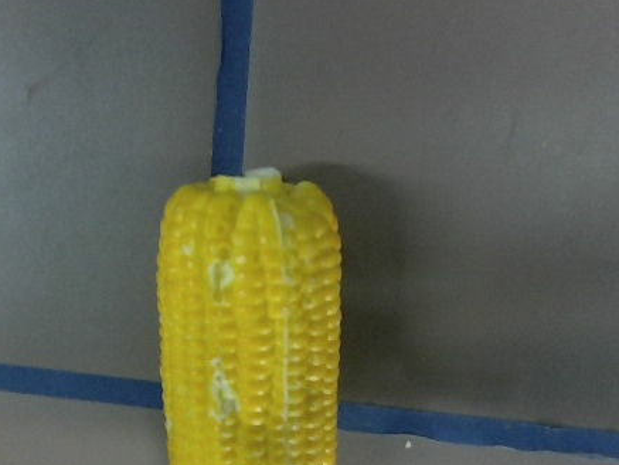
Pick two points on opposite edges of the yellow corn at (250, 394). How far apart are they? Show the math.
Actual size ≈ 4.8 cm
Edge pixels: (165, 394), (336, 394)
Size in pixels = 336 - 165 = 171 px
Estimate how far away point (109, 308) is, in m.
0.221
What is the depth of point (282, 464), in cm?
17.6
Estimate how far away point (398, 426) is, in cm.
22.0
